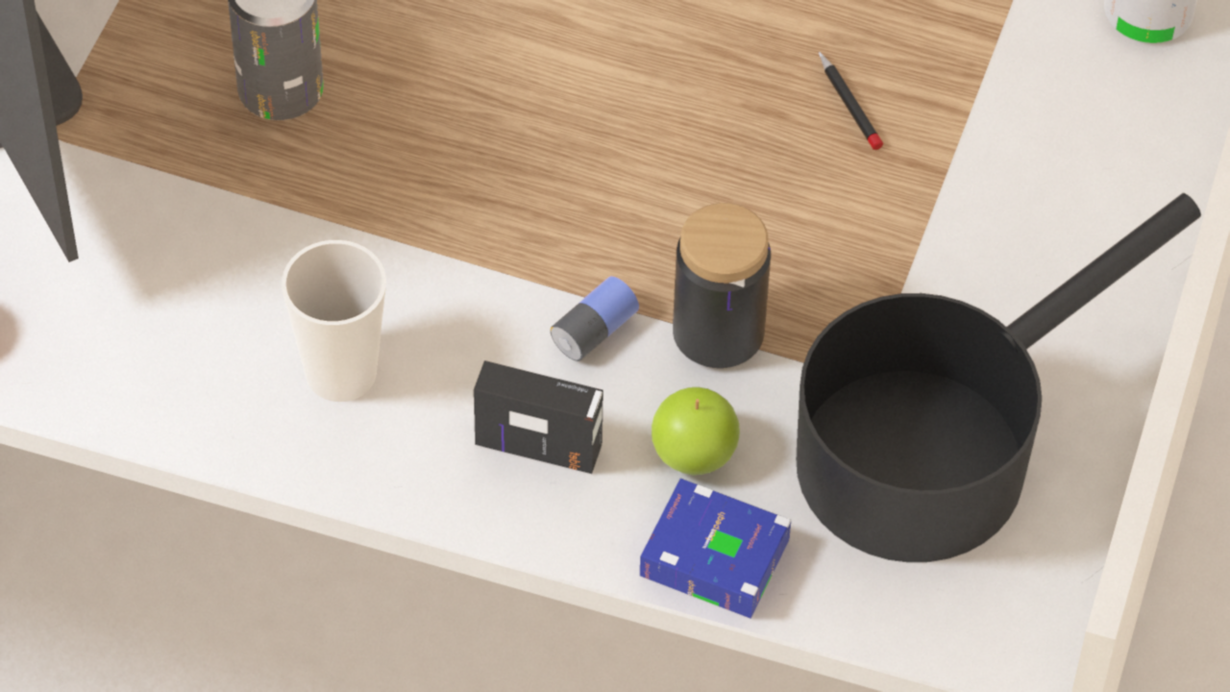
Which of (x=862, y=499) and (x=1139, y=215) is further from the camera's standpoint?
(x=1139, y=215)

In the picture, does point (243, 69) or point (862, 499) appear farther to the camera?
point (243, 69)

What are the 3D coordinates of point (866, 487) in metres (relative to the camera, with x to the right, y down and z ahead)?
(0.174, 0.098, 2.624)

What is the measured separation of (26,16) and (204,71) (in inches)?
16.84

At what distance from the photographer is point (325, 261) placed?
271.4 centimetres

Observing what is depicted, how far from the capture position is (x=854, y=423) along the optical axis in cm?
275.2

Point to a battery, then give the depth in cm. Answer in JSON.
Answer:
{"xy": [594, 318], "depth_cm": 276.7}

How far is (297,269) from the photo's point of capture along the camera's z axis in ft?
8.859

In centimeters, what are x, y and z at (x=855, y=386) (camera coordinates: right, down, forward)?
(17.6, 3.0, 277.0)

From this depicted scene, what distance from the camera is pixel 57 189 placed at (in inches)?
105.00

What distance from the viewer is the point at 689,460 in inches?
106.02

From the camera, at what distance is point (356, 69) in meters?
2.935

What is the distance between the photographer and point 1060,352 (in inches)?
110.05

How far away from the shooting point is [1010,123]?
2.915m

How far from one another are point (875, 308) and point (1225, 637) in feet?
3.083

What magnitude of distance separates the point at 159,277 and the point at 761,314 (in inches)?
17.76

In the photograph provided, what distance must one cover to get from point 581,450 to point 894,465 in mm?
226

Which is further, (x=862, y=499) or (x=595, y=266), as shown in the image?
(x=595, y=266)
